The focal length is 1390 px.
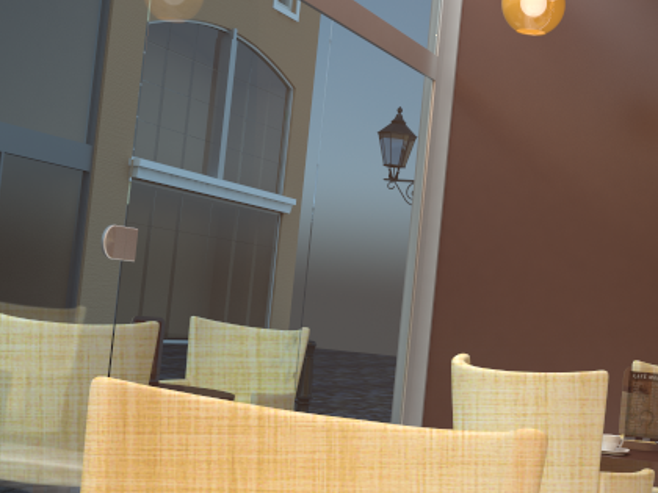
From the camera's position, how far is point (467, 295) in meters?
8.02

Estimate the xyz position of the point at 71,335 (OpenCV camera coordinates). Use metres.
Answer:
(-0.86, 0.30, 4.82)

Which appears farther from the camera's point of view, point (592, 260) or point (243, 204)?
point (592, 260)

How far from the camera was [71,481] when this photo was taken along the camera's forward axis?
489cm

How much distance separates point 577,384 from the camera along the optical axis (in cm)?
453

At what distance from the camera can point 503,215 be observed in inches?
314

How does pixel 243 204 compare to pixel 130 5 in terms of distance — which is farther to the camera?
pixel 243 204

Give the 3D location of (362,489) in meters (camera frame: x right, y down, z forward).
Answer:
(0.05, 0.37, 2.11)

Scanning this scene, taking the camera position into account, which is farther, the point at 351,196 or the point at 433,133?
the point at 433,133

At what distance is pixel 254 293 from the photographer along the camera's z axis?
609 centimetres

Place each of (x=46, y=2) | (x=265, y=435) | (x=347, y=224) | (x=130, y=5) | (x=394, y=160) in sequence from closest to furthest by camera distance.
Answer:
(x=265, y=435)
(x=46, y=2)
(x=130, y=5)
(x=347, y=224)
(x=394, y=160)

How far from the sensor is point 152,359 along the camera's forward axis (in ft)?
17.5

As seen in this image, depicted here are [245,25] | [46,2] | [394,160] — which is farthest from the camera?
[394,160]

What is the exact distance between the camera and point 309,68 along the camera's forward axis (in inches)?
253

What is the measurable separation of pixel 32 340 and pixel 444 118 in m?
4.00

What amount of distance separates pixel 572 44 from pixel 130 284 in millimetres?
3693

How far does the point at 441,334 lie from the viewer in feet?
26.5

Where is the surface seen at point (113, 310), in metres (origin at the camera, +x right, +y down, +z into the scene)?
(-0.75, 0.23, 5.05)

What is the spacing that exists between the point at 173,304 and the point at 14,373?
0.99 meters

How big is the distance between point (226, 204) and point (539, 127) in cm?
274

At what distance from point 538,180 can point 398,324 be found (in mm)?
1152

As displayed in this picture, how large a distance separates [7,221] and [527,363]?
4079 millimetres

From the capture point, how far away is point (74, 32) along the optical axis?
470 cm
